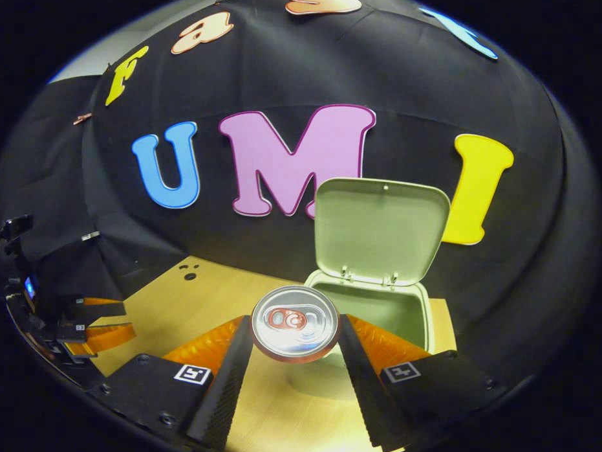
Query: what depth is the spot at (250, 335) at
Result: It's about 12.2 centimeters away.
Query: Compute the depth of the spot at (127, 246) in camera coordinates.
Result: That's 73.5 centimeters.
Query: What's the z-distance of the spot at (195, 134) from the camera?
Result: The depth is 43.9 centimeters.
Query: Camera distance of the spot at (390, 193)?
Result: Somewhere near 24.5 centimeters.
Query: What is the Euclidean distance between the spot at (296, 134) and the spot at (359, 263)?
Result: They're about 30.5 centimeters apart.
Query: How far from the camera would you say the spot at (359, 263) is?
Result: 32.4 centimeters, roughly.
